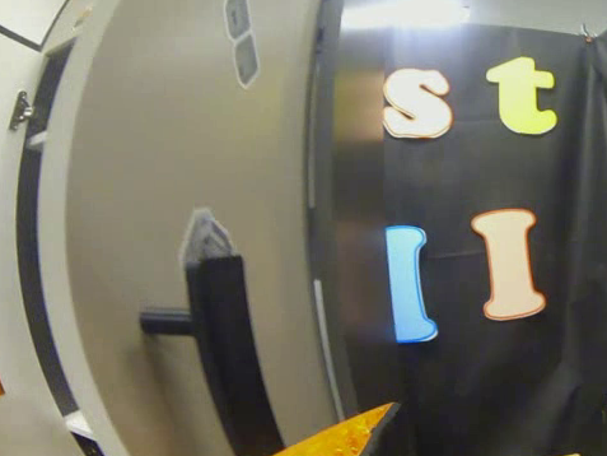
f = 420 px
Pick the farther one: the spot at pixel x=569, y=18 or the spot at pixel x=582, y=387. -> The spot at pixel x=569, y=18.
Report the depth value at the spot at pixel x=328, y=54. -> 32.1 centimetres.
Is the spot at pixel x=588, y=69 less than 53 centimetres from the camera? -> No.
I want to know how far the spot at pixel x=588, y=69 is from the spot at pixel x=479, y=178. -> 60.8 centimetres.
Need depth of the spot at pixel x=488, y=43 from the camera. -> 102.4 centimetres.
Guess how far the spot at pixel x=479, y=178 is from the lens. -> 93.2 centimetres.
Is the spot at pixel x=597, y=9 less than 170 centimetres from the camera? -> Yes.
